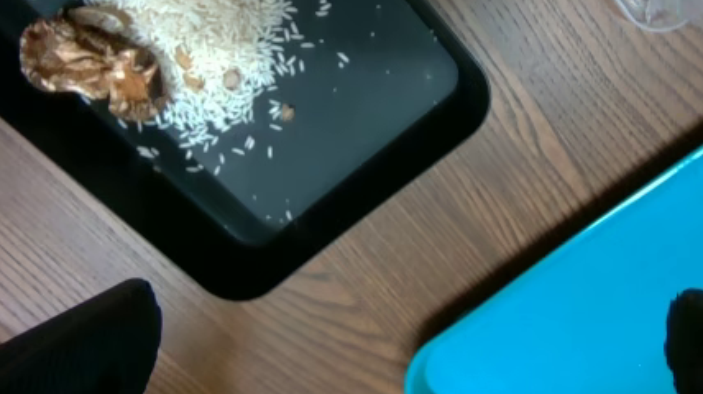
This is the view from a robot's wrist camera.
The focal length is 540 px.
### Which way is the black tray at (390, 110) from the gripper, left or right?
left

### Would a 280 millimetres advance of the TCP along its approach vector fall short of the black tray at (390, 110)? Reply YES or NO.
NO

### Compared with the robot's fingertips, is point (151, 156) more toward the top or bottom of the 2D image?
top

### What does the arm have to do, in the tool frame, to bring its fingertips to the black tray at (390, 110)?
15 millimetres left, 52 millimetres down, 197 millimetres forward

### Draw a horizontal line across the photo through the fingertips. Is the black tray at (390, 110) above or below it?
above

